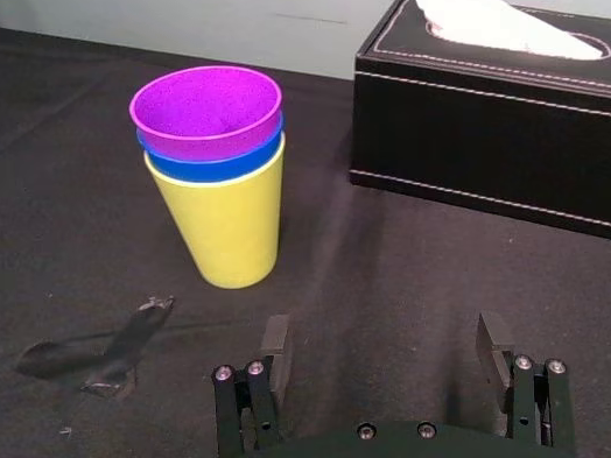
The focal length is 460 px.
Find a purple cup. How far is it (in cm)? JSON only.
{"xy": [209, 113], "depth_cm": 23.0}
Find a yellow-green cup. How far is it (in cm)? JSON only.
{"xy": [225, 219], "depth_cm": 20.9}
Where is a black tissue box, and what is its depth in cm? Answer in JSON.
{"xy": [605, 146], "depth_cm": 24.9}
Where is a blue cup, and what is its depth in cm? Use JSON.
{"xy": [191, 171], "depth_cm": 18.7}
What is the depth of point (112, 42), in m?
0.812
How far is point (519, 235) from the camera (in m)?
0.288
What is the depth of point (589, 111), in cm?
24.0
